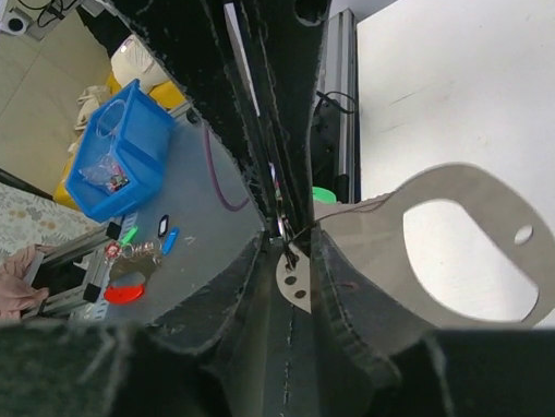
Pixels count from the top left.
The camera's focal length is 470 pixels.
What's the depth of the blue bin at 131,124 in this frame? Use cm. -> 86.7 cm
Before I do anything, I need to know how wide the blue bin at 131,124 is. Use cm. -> 24.3 cm
